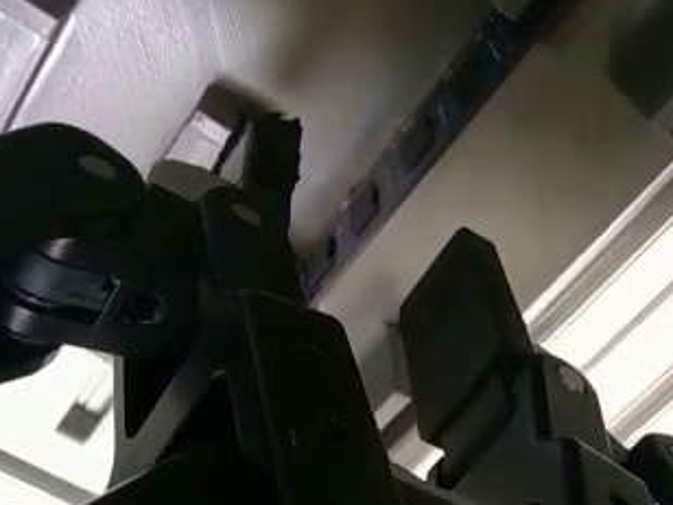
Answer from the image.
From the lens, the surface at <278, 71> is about 0.173 meters away.
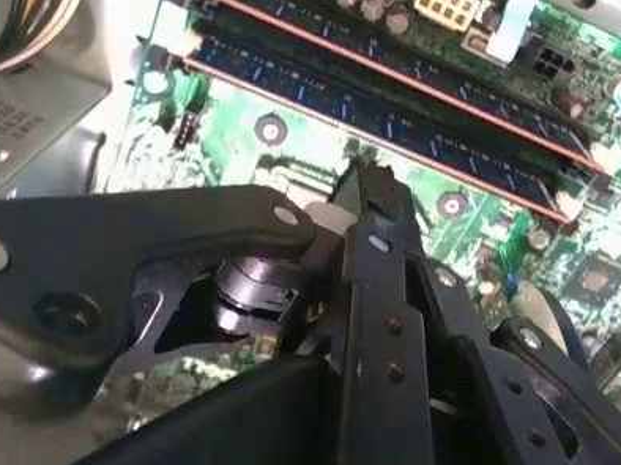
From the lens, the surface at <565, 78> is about 0.202 meters away.
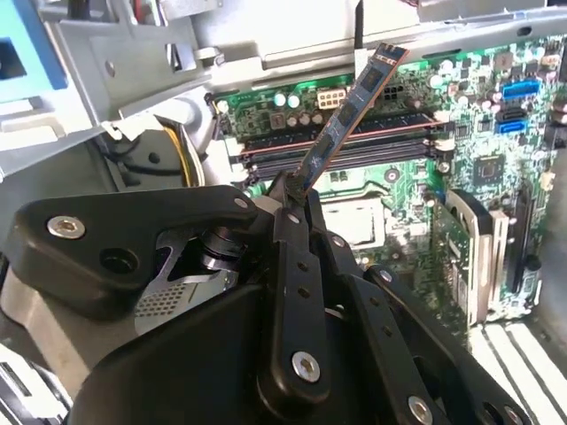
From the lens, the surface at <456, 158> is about 0.263 meters away.
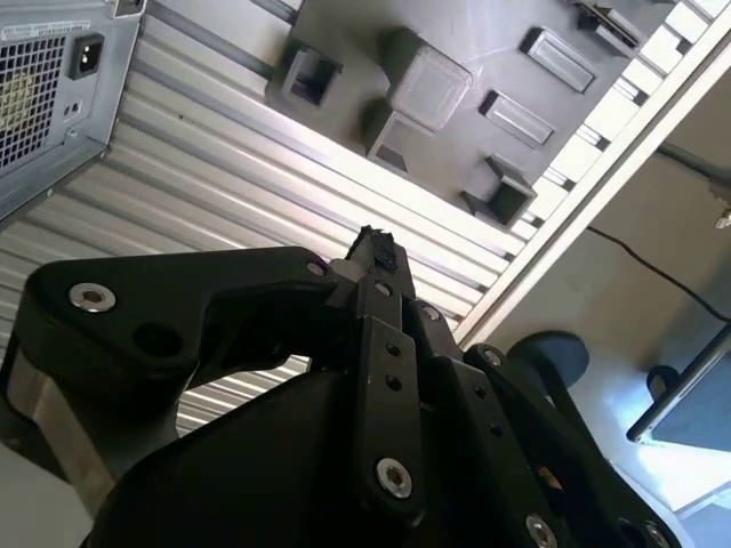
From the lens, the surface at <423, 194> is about 0.373 meters away.
